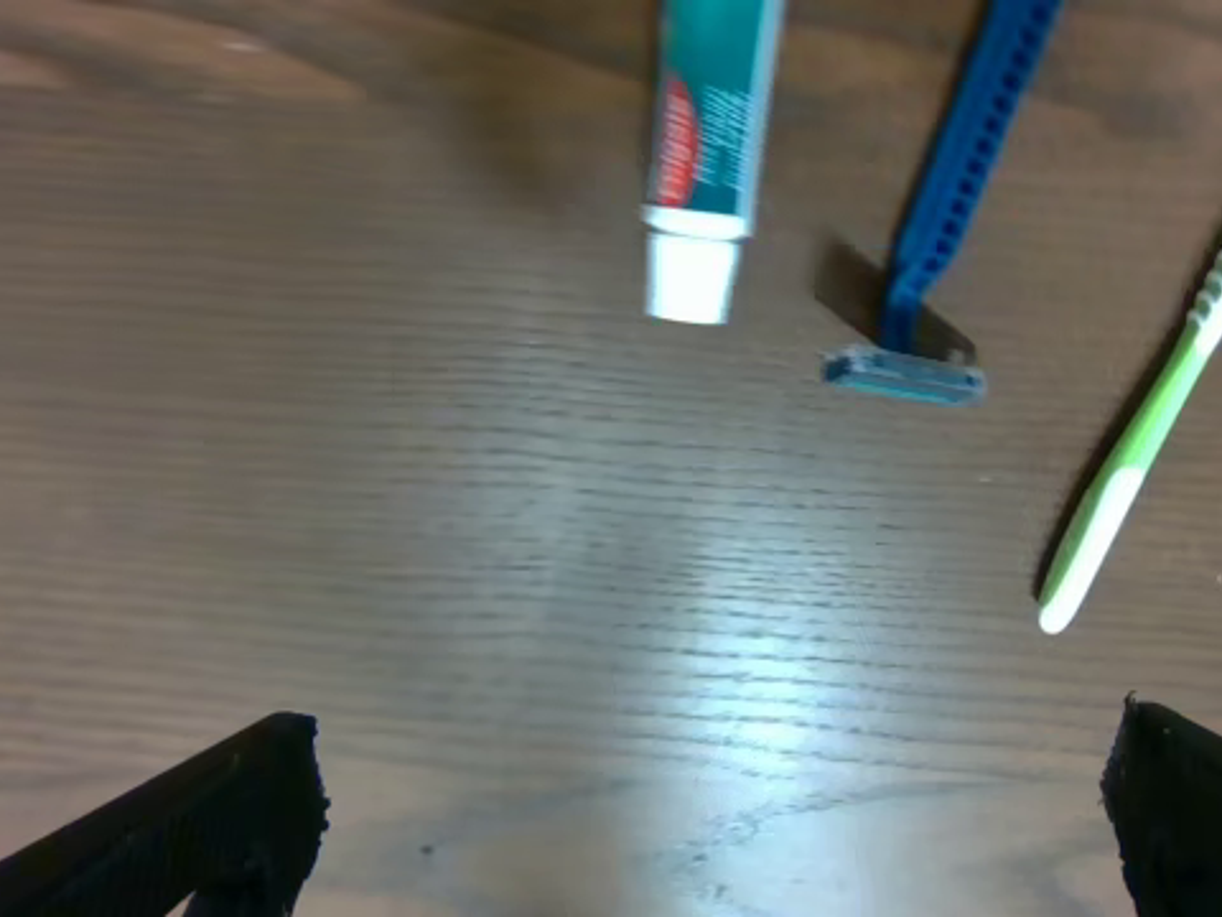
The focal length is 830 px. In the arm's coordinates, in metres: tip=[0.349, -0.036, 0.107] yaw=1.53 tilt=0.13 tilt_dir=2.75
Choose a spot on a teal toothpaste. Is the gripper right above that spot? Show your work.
Teal toothpaste: at (719, 39)
Spot straight below the gripper: (676, 442)
Error right in the picture ≈ 0.007 m
Error up in the picture ≈ 0.086 m
Picture right, in the arm's axes = (cos(yaw), sin(yaw)) = (cos(1.53), sin(1.53)) = (0.041, 0.999)
Picture up, in the arm's axes = (-sin(yaw), cos(yaw)) = (-0.999, 0.041)
Move = error right × picture right + error up × picture up = 0.007 × (0.041, 0.999) + 0.086 × (-0.999, 0.041) = (-0.086, 0.011) m
New position = tip + move = (0.349, -0.036) + (-0.086, 0.011) = (0.263, -0.025) m
Length of the move = √((-0.086)² + 0.011²) = 0.087 m
Lined up (within 0.02 m)? 0.087 ≥ 0.02, so no
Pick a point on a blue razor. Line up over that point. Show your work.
Blue razor: at (892, 370)
Spot straight below the gripper: (676, 442)
Error right in the picture ≈ 0.046 m
Error up in the picture ≈ 0.023 m
Picture right, in the arm's axes = (cos(yaw), sin(yaw)) = (cos(1.53), sin(1.53)) = (0.041, 0.999)
Picture up, in the arm's axes = (-sin(yaw), cos(yaw)) = (-0.999, 0.041)
Move = error right × picture right + error up × picture up = 0.046 × (0.041, 0.999) + 0.023 × (-0.999, 0.041) = (-0.021, 0.047) m
New position = tip + move = (0.349, -0.036) + (-0.021, 0.047) = (0.328, 0.011) m
Length of the move = √((-0.021)² + 0.047²) = 0.051 m
Lined up before moving (within 0.02 m)? 0.051 ≥ 0.02, so no
